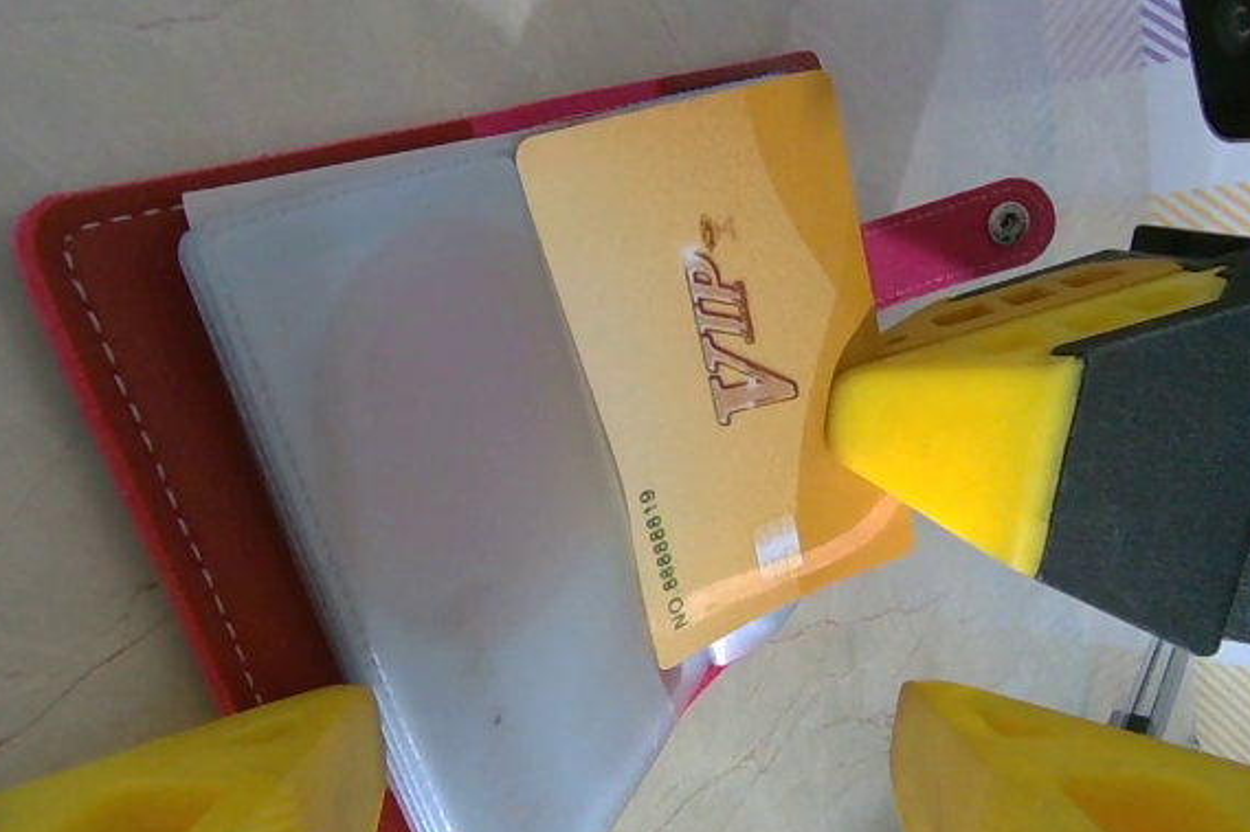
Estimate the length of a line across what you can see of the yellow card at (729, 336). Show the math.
Real size ≈ 8.5 cm
Opposite edges: (668, 103), (797, 596)
Apparent size = sqrt((797 - 668)^2 + (596 - 103)^2) = 510 px
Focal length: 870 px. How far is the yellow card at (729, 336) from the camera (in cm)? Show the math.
Depth = focal length * real size / apparent size = 870 * 8.5 / 510 = 14.5 cm
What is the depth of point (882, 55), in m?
0.23
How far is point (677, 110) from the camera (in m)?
0.13
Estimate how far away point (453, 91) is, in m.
0.12
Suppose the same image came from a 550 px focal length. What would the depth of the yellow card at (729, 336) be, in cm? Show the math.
Depth = focal length * real size / apparent size = 550 * 8.5 / 510 = 9.2 cm
